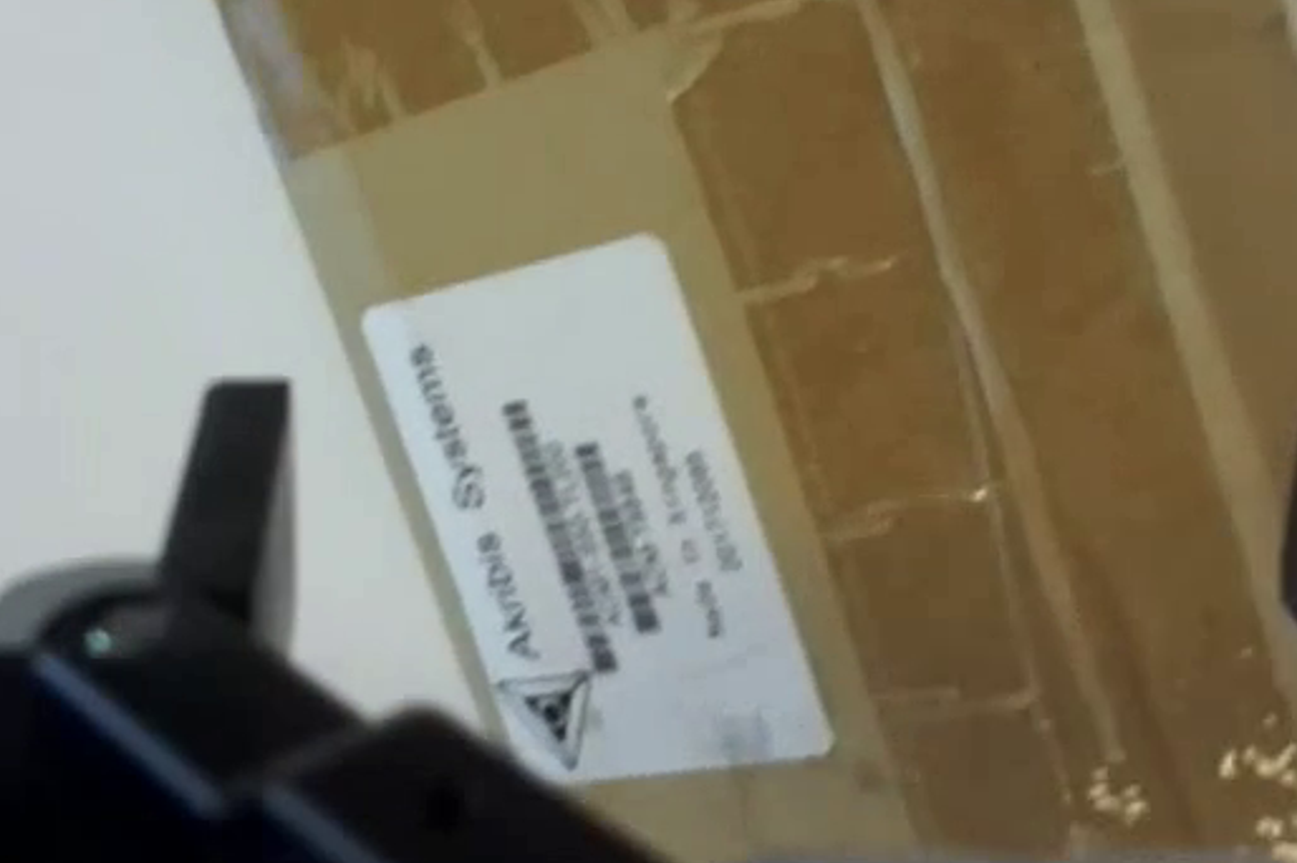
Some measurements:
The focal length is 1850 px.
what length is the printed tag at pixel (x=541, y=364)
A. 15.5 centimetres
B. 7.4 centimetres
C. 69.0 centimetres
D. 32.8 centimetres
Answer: B
